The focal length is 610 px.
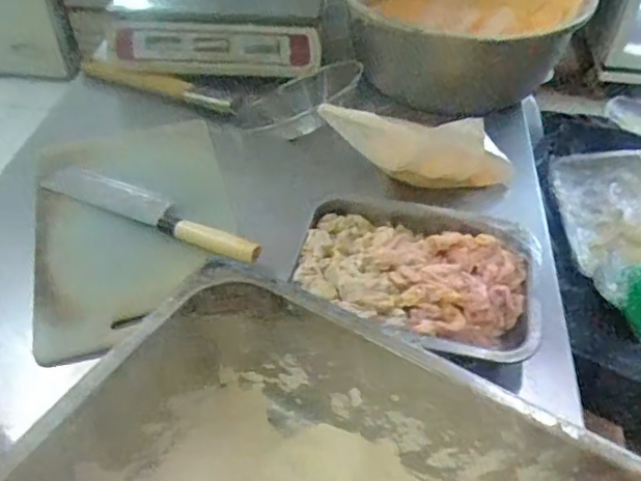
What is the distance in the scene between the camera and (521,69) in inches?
33.41

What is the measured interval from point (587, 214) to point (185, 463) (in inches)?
38.05

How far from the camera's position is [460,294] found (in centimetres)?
59.0

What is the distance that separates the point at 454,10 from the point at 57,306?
0.789 meters

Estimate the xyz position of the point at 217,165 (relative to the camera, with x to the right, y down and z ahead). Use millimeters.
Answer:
(-140, -102, 822)

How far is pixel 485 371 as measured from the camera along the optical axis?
0.595 meters

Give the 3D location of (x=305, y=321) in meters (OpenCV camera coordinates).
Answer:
(-0.011, 0.062, 0.464)

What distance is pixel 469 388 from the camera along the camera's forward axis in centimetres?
40.8

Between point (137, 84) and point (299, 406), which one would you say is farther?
point (137, 84)

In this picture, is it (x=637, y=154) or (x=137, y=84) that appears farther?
(x=637, y=154)

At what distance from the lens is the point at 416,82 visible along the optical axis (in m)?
0.882

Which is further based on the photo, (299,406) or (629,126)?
(629,126)

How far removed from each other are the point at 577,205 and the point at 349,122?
73.9cm

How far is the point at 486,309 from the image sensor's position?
0.590 m

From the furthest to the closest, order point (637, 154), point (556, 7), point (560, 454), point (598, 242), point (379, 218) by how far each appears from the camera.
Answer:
point (637, 154)
point (598, 242)
point (556, 7)
point (379, 218)
point (560, 454)

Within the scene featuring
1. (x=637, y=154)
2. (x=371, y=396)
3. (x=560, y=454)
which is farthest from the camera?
(x=637, y=154)

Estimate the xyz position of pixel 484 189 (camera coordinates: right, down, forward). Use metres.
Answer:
(0.205, -0.064, 0.758)

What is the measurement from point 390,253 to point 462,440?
0.230 metres

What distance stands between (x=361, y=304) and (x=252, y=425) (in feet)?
0.489

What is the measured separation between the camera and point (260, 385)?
0.544 meters

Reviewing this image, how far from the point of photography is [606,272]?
103.8 cm

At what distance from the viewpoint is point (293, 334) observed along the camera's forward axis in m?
0.483

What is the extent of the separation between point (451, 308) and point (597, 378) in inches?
20.05
